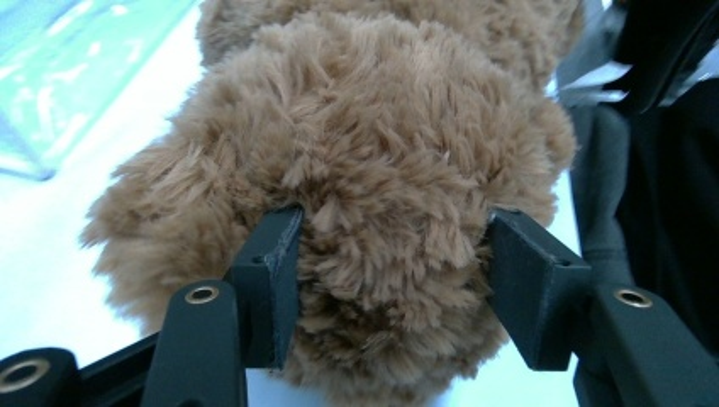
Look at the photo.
Query: Give the depth of the point at (x=428, y=58) relative to the camera. Answer in inches. Digits only.
Result: 3.7
Query: Say the depth of the point at (x=602, y=241). Answer in inches. Digits only.
Result: 11.1
Query: Which is at less depth: the point at (x=253, y=253) or the point at (x=497, y=134)?
Result: point at (x=253, y=253)
Query: Give me the depth of the point at (x=414, y=168). Answer in inches. Digits only.
Result: 3.2
Query: Quick one: depth of the point at (x=253, y=112)? Answer in inches. Digits only.
Result: 3.4
Query: Can you tell if the point at (x=277, y=267) is more than 3.5 in away from the camera? Return a boolean.
Result: false
